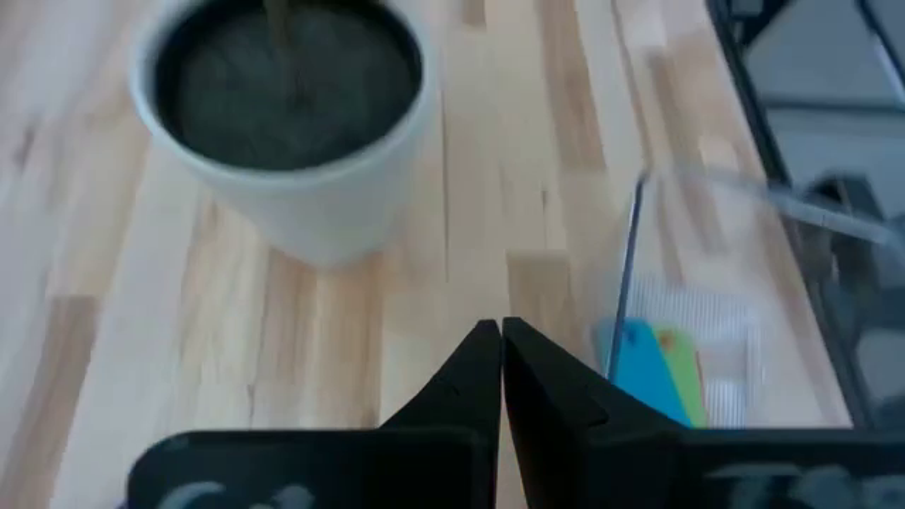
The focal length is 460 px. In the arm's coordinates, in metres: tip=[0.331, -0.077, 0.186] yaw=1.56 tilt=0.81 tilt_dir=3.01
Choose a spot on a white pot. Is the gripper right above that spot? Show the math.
White pot: at (284, 129)
Going straight down, the gripper lands at: (437, 425)
Gap right in the image ≈ -0.082 m
Gap up in the image ≈ 0.116 m
Image right, in the arm's axes = (cos(yaw), sin(yaw)) = (cos(1.56), sin(1.56)) = (0.011, 1.000)
Image up, in the arm's axes = (-sin(yaw), cos(yaw)) = (-1.000, 0.011)
Move = gap right · image right + gap up · image up = -0.082 · (0.011, 1.000) + 0.116 · (-1.000, 0.011) = (-0.117, -0.081) m
Goal = tip + move = (0.331, -0.077) + (-0.117, -0.081) = (0.214, -0.158) m
Length of the move = √((-0.117)² + (-0.081)²) = 0.142 m
Lined up (within 0.02 m)? 0.142 ≥ 0.02, so no
